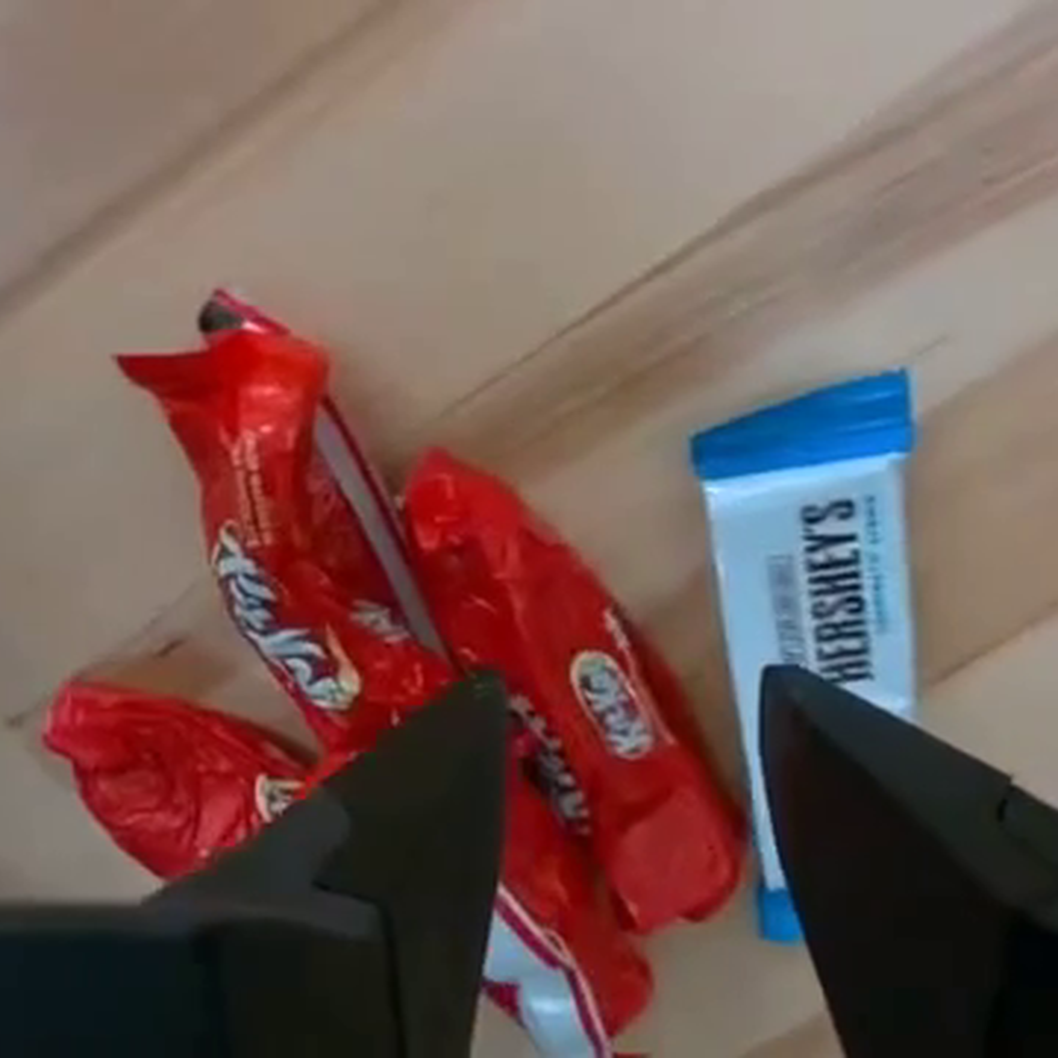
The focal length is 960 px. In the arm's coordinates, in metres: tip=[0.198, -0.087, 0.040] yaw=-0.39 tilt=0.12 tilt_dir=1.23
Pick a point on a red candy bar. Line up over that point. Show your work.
Red candy bar: pixel (530, 618)
Spot straight below the gripper: (618, 608)
Error right in the picture ≈ -0.013 m
Error up in the picture ≈ 0.000 m
Picture right, in the arm's axes = (cos(yaw), sin(yaw)) = (cos(-0.39), sin(-0.39)) = (0.925, -0.380)
Picture up, in the arm's axes = (-sin(yaw), cos(yaw)) = (0.380, 0.925)
Move = error right × picture right + error up × picture up = -0.013 × (0.925, -0.380) + 0.000 × (0.380, 0.925) = (-0.012, 0.005) m
Goal = tip + move = (0.198, -0.087) + (-0.012, 0.005) = (0.186, -0.082) m
Length of the move = √((-0.012)² + 0.005²) = 0.013 m
Lined up already (within 0.02 m)? 0.013 < 0.02, so yes
